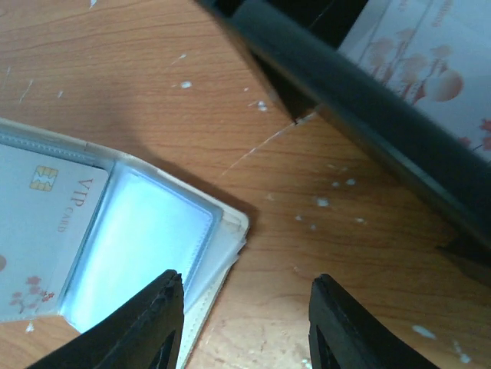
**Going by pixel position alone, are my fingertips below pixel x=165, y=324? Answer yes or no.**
No

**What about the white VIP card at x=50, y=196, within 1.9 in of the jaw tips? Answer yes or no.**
No

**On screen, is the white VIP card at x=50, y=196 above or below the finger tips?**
Above

